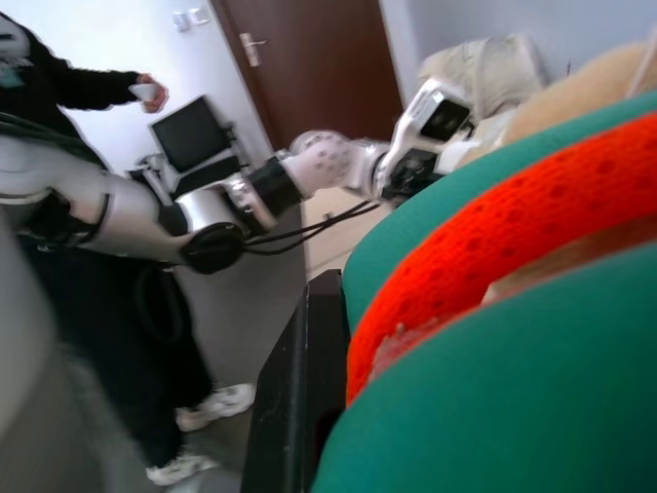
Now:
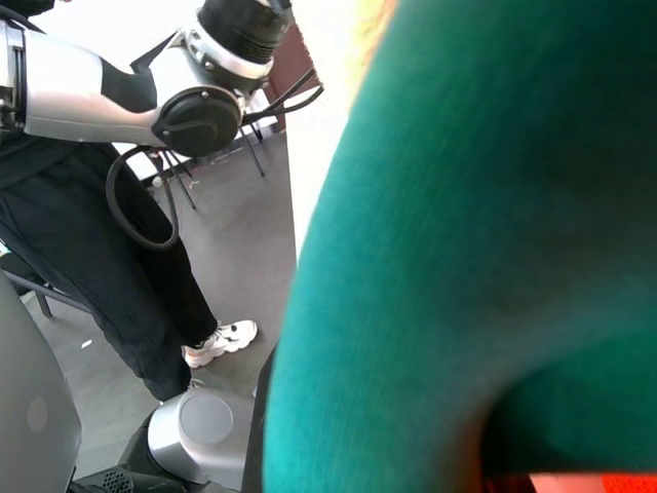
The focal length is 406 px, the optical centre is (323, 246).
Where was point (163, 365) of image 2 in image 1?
[156, 428]
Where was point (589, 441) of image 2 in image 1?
out of view
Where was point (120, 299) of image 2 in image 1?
[121, 360]
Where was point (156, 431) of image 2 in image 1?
out of view
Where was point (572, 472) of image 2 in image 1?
out of view
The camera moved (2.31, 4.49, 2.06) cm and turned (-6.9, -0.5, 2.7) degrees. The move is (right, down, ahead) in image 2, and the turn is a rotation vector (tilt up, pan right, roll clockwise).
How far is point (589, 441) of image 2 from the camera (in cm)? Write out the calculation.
Match in image 1: out of view, so can't triangulate
Depth by eye ~ 5.6 cm
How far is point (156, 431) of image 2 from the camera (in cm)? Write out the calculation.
Match in image 1: out of view, so can't triangulate
Depth by eye ~ 34.0 cm
